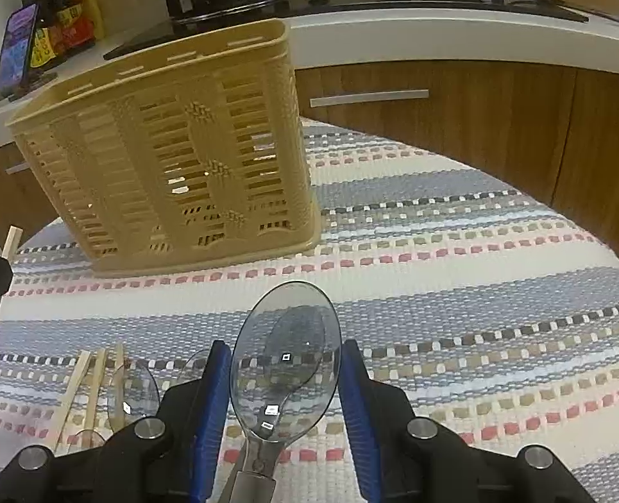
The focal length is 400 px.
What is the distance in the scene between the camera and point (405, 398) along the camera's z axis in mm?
91

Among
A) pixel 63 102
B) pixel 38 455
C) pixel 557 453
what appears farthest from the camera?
pixel 63 102

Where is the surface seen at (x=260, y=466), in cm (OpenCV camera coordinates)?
(-1.7, 7.9, 13.0)

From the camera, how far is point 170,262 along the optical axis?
270 millimetres

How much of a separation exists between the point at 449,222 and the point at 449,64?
246mm

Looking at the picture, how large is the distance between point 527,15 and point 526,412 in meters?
0.50

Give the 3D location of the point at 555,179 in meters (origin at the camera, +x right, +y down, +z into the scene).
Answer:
(0.381, -0.111, 0.519)

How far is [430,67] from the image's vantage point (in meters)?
0.41

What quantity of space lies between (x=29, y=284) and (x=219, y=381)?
0.984 feet

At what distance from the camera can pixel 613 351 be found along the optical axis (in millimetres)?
179

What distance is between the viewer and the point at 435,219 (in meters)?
0.28

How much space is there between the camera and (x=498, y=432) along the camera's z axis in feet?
0.54

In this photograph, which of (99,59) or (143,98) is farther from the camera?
(99,59)

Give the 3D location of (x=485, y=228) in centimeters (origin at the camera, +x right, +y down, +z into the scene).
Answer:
(12.7, -1.7, 26.4)

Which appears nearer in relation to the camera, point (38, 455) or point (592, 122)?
point (38, 455)

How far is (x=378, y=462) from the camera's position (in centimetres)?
7.2

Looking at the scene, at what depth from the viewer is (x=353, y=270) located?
9.97 inches

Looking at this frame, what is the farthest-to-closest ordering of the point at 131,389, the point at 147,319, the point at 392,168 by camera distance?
the point at 392,168 > the point at 147,319 > the point at 131,389

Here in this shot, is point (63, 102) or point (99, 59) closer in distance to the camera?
point (63, 102)

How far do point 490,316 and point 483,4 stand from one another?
0.46 m

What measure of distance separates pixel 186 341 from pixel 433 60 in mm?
392

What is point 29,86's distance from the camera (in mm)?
445

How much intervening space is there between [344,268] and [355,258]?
0.01m
